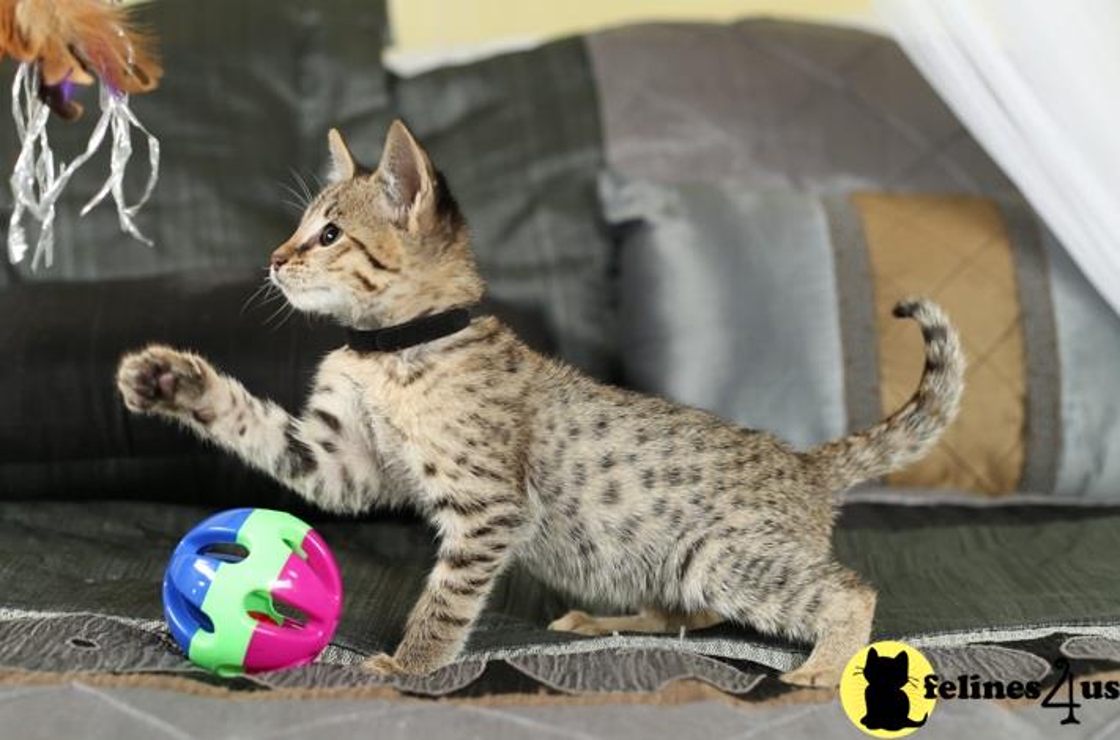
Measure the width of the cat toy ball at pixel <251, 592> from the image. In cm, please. 6.8 cm
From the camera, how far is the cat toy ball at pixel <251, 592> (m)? 0.699 m
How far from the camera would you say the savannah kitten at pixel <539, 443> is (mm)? 792 mm
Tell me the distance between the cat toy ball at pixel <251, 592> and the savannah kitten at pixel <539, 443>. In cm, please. 15.4 cm
